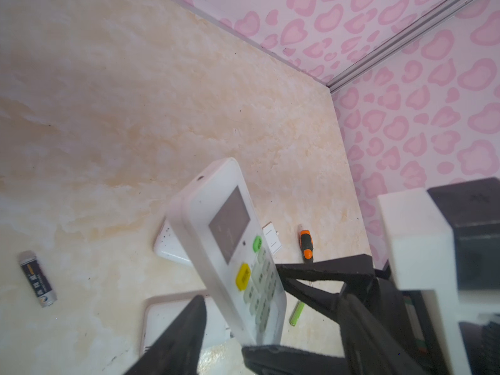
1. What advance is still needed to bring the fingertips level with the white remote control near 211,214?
2.2 centimetres
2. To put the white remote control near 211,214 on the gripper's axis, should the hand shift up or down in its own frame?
Up
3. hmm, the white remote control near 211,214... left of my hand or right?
Left
